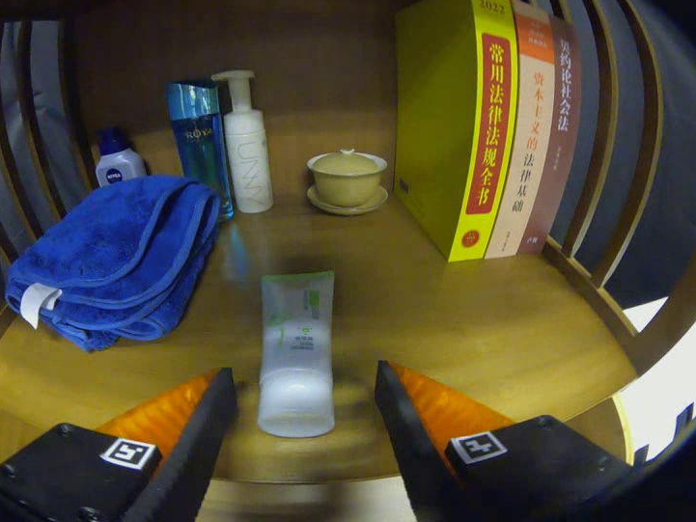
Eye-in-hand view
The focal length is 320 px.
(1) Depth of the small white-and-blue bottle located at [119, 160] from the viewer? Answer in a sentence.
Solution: The distance between the camera and the small white-and-blue bottle located at [119, 160] comes out to 0.293 meters.
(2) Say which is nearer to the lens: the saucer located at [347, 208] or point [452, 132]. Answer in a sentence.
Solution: Of point [452, 132] and the saucer located at [347, 208], the one nearer the lens is point [452, 132].
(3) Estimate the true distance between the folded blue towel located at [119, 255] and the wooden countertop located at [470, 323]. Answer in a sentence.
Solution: The distance of the folded blue towel located at [119, 255] from the wooden countertop located at [470, 323] is about 0.265 meters.
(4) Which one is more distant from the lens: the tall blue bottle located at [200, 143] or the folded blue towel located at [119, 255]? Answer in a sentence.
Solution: Depth comparison of the tall blue bottle located at [200, 143] and the folded blue towel located at [119, 255]: the farther is the tall blue bottle.
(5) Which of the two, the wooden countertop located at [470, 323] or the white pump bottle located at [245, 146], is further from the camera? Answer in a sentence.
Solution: Between the white pump bottle located at [245, 146] and the wooden countertop located at [470, 323], the one that lies farther from the camera is the white pump bottle.
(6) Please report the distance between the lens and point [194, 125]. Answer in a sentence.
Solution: From where the picture was taken, point [194, 125] is about 0.270 meters away.
